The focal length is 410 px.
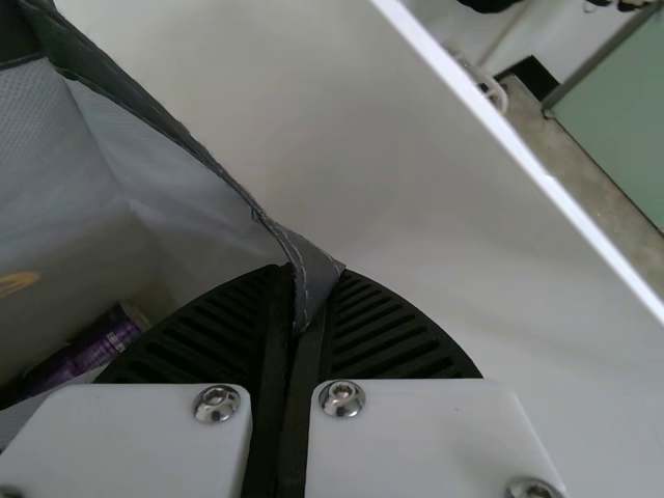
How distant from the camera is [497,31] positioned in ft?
4.526

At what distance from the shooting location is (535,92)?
177.3 cm

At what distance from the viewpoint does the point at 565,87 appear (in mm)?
1651

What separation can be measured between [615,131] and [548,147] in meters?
0.245

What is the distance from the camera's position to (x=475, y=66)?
149.2 centimetres

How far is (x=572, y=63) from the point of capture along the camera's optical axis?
158.4cm

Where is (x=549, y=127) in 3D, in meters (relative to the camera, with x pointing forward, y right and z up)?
(1.765, 0.945, 0.529)

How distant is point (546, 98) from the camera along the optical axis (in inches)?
68.28

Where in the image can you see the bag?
(170, 213)

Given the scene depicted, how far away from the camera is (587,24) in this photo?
4.809 ft

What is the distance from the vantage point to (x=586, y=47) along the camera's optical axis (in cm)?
151.5

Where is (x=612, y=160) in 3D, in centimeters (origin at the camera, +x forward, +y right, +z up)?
(168.5, 116.9, 36.8)

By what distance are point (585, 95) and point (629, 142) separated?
25.2 centimetres

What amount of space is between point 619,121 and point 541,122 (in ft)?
0.946
